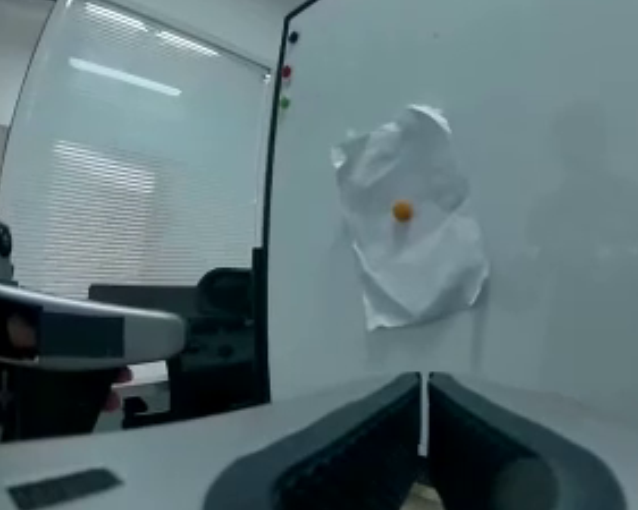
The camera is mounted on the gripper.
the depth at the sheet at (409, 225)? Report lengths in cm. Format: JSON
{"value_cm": 45.7}
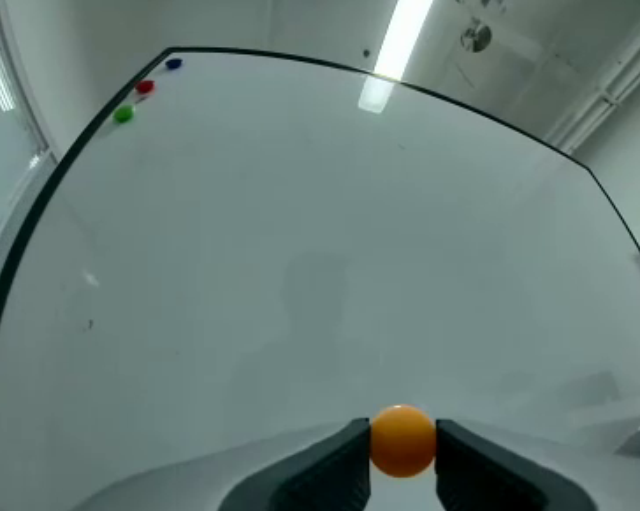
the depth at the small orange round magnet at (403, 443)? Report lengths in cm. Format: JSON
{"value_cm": 8.4}
